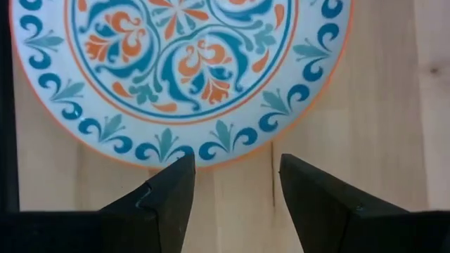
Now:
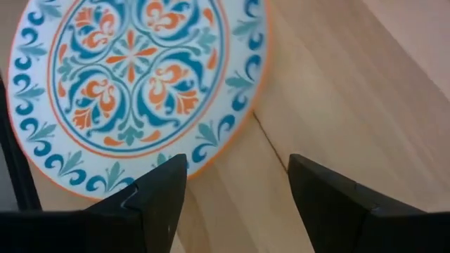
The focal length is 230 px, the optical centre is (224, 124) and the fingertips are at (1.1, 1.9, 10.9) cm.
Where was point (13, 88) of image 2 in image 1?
out of view
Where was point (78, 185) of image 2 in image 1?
[70, 120]
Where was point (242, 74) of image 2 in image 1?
[283, 97]
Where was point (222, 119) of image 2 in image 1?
[244, 129]
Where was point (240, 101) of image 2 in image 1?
[270, 123]
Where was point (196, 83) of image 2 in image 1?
[234, 78]
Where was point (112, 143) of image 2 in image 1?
[121, 92]
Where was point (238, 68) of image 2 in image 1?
[281, 87]
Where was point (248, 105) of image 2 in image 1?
[276, 132]
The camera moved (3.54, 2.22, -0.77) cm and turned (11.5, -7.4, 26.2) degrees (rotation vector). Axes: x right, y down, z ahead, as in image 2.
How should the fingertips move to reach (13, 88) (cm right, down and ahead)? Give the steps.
Match in image 1: out of view, so can't triangulate
Depth by eye ≈ 17.6 cm
Right of the camera ≈ -16.4 cm
Down from the camera ≈ -2.7 cm
From the fingertips = (right, down, depth) − fingertips = (-16.4, -2.7, 17.6) − (1.1, 1.9, 10.9) = (-17.5, -4.6, 6.7) cm
If I closed now, would that point be between the fingertips? no
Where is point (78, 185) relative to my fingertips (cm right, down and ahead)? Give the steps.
Match in image 1: (70, 120)
Lens distortion: small
Corrected for the turn = (70, 120) rotated by (-11.5, 7.4, -26.2) degrees = (127, 224)
Shift in x = 127 − 78 = 49 px
Pixels from centre = 127 − 224 = -97 px
Depth = (focal length × move right − pixels from centre × move ahead) ÷ shift = (230 × 3.54 − (-97) × (-0.77)) ÷ 49 = (814.2 − 74.69) ÷ 49 = 739.51 ÷ 49 = 15.1 cm
Right of the camera = (x − centre x) × depth ÷ focal length = (78 − 224) × 15.1 ÷ 230 = -9.6 cm
Down from the camera = (y − centre y) × depth ÷ focal length = (185 − 124) × 15.1 ÷ 230 = 4.0 cm
From the fingertips = (right, down, depth) − fingertips = (-9.6, 4.0, 15.1) − (1.1, 1.9, 10.9) = (-10.7, 2.1, 4.2) cm
If I closed now, would that point be between the fingertips? no
